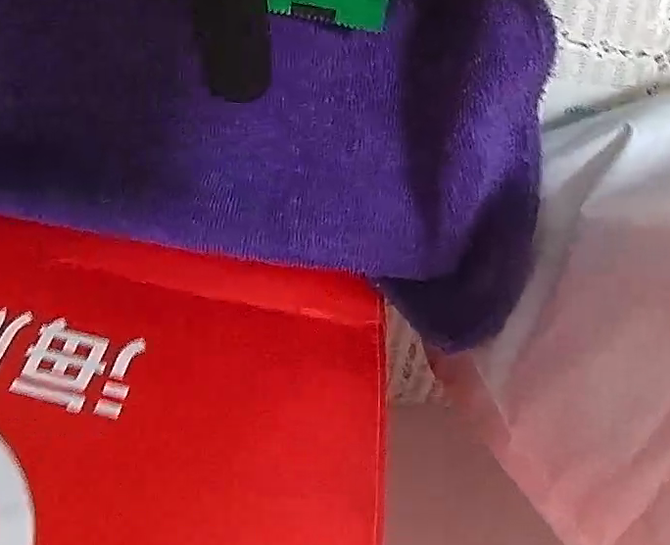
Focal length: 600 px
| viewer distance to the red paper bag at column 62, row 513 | 11.6 centimeters |
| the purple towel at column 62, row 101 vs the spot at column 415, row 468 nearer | the purple towel at column 62, row 101 |
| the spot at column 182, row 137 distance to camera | 18.4 centimeters |
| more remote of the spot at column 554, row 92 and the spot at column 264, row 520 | the spot at column 554, row 92 |
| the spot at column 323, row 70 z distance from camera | 17.8 centimeters |
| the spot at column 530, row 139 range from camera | 16.5 centimeters |
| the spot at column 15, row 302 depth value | 15.7 centimeters |
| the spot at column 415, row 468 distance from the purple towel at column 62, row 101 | 20.3 centimeters |
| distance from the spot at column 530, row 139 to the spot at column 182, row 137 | 10.8 centimeters |
